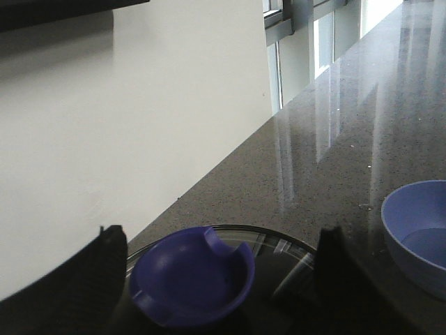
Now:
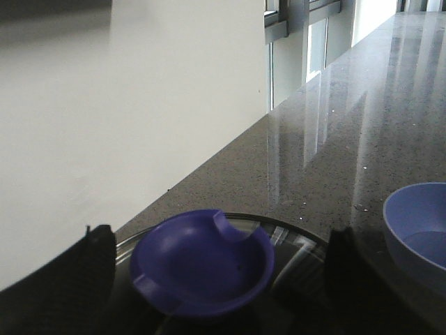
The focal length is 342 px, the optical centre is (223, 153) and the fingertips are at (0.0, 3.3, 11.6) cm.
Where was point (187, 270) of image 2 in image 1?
[180, 284]
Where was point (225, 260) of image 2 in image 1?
[214, 273]
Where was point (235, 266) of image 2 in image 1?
[223, 279]
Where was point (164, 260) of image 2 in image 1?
[160, 276]
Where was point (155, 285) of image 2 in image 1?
[151, 300]
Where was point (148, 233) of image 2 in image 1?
[147, 251]
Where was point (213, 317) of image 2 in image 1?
[202, 325]
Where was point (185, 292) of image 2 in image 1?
[178, 304]
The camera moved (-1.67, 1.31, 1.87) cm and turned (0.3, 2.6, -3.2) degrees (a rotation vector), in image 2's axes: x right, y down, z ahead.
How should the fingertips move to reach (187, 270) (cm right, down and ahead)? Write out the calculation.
In image 1: (180, 284)
Lens distortion: small
Without the rotation = (180, 284) rotated by (-0.3, -2.6, 3.2) degrees = (157, 284)
Parallax in x = 157 - 187 = -30 px
Pixels from centre = 157 - 223 = -66 px
Depth = (focal length * move right - pixels from centre * move ahead) / parallax = (342 * (-1.67) - (-66) * 1.87) / (-30) = (-571.14 - (-123.42)) / (-30) = -447.72 / (-30) = 14.9 cm
Right of the camera = (x - centre x) * depth / focal length = (187 - 223) * 14.9 / 342 = -1.6 cm
Down from the camera = (y - centre y) * depth / focal length = (270 - 153) * 14.9 / 342 = 5.1 cm
Offset = (right, down, depth) - fingertips = (-1.6, 5.1, 14.9) - (0.0, 3.3, 11.6) = (-1.6, 1.8, 3.3) cm
Would the fingertips close on that exact spot? no
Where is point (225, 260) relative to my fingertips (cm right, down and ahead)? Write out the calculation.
In image 1: (214, 273)
Lens distortion: small
Without the rotation = (214, 273) rotated by (-0.3, -2.6, 3.2) degrees = (192, 274)
Parallax in x = 192 - 225 = -33 px
Pixels from centre = 192 - 223 = -31 px
Depth = (focal length * move right - pixels from centre * move ahead) / parallax = (342 * (-1.67) - (-31) * 1.87) / (-33) = (-571.14 - (-57.97)) / (-33) = -513.17 / (-33) = 15.6 cm
Right of the camera = (x - centre x) * depth / focal length = (225 - 223) * 15.6 / 342 = 0.1 cm
Down from the camera = (y - centre y) * depth / focal length = (260 - 153) * 15.6 / 342 = 4.9 cm
Offset = (right, down, depth) - fingertips = (0.1, 4.9, 15.6) - (0.0, 3.3, 11.6) = (0.1, 1.6, 4.0) cm
Would the fingertips close on that exact spot? no
